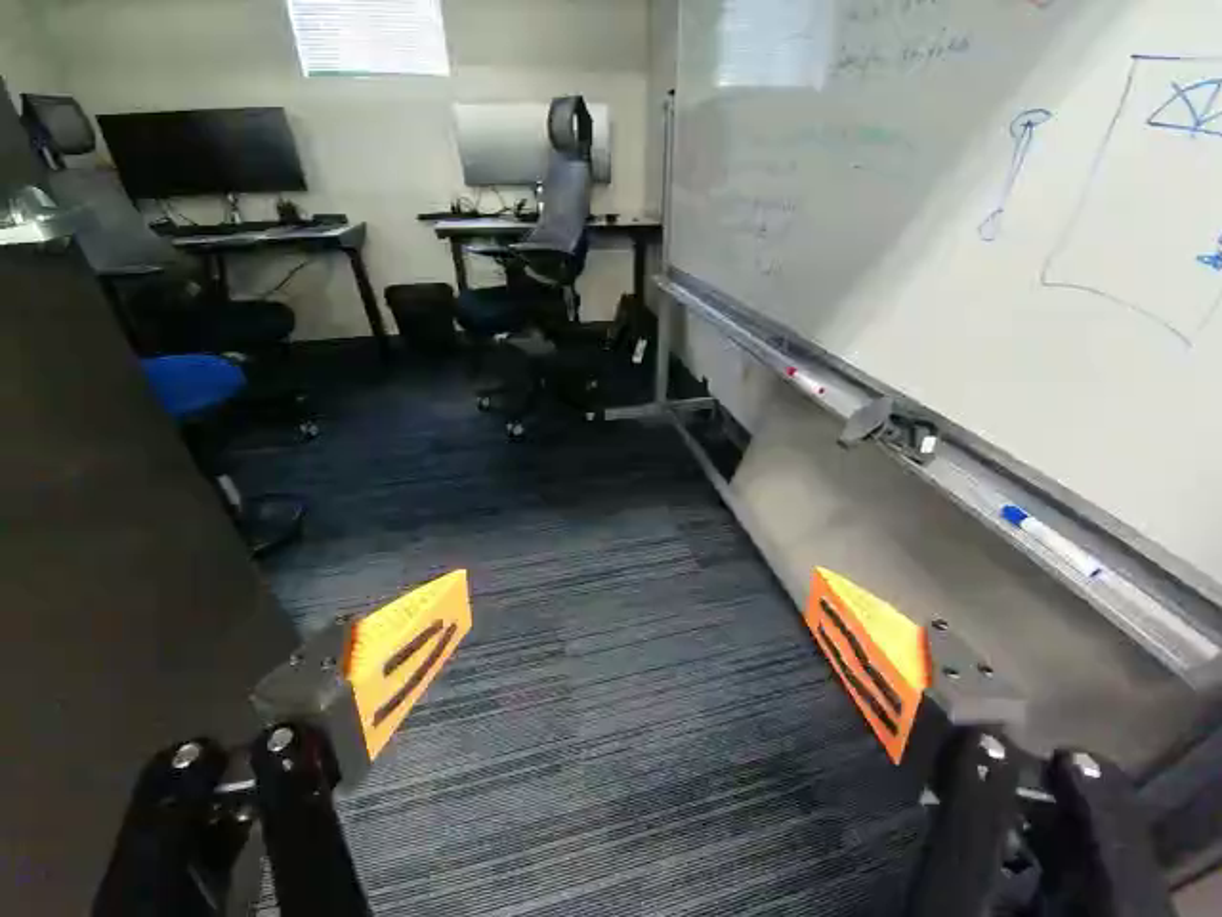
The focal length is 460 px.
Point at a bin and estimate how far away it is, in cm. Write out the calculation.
Pixel: (424, 310)
Edges: (419, 283), (423, 353)
Apparent span = sqrt((423 - 419)^2 + (353 - 283)^2) = 70 px
True span ≈ 41.9 cm
Distance from the camera = focal length * true span / apparent span = 460 * 41.9 / 70 = 275.3 cm
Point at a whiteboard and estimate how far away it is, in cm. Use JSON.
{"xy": [915, 230], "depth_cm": 70.6}
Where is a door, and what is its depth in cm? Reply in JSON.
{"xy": [115, 516], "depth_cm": 65.5}
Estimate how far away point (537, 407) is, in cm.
232.2
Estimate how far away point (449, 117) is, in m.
2.489
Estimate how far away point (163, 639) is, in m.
0.700
